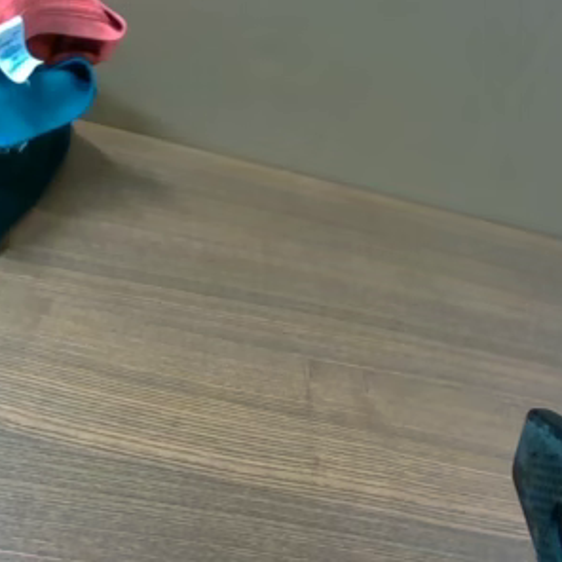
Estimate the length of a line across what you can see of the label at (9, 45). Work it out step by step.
Real size ≈ 3.7 cm
Edges: (0, 25), (25, 80)
Apparent size = √((25 − 0)² + (80 − 25)²) = 60 px
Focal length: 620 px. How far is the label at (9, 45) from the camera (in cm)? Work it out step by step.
Depth = focal length × real size / apparent size = 620 × 3.7 / 60 = 38.2 cm
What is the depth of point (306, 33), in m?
0.564
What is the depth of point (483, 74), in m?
0.575
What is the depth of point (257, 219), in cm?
53.1
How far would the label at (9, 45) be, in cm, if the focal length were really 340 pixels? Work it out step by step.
Depth = focal length × real size / apparent size = 340 × 3.7 / 60 = 21.0 cm
